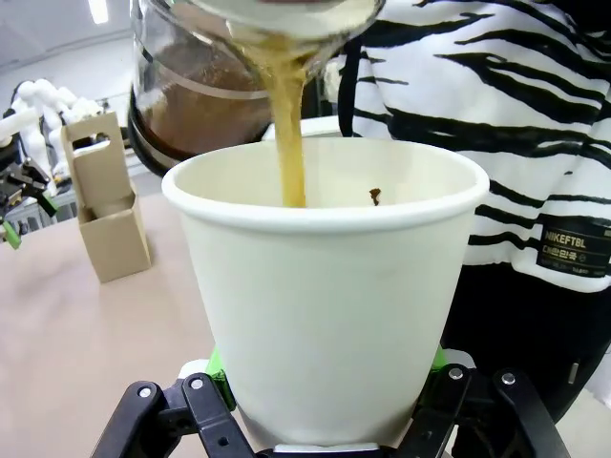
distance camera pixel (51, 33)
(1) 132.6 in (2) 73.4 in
1
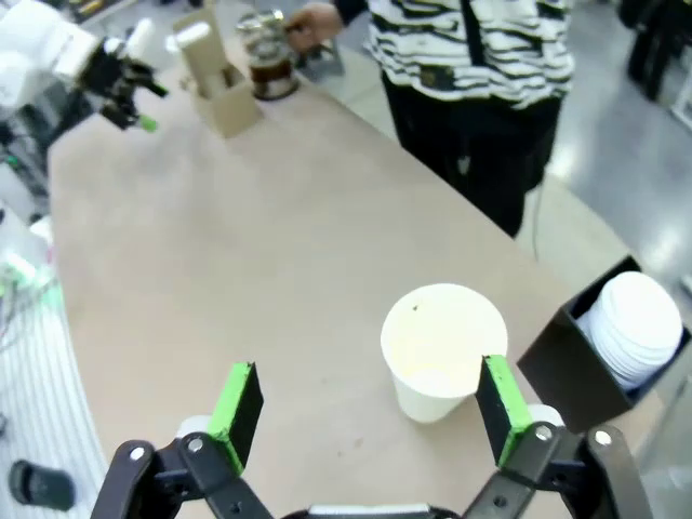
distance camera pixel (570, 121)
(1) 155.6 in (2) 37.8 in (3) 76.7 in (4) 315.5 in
3
